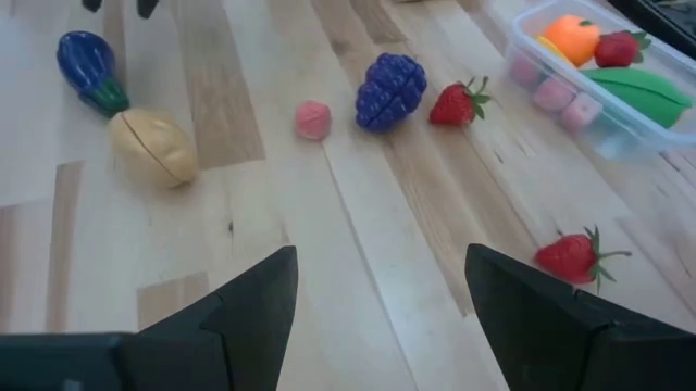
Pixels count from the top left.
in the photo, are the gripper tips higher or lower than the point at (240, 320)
higher
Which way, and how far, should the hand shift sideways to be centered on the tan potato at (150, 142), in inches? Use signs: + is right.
-5.0
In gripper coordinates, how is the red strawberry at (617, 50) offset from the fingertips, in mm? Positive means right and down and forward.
(+223, -69, +235)
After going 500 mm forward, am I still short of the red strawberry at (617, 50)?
nope
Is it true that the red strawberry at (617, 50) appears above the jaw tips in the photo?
yep
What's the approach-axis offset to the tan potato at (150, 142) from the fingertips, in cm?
11.0
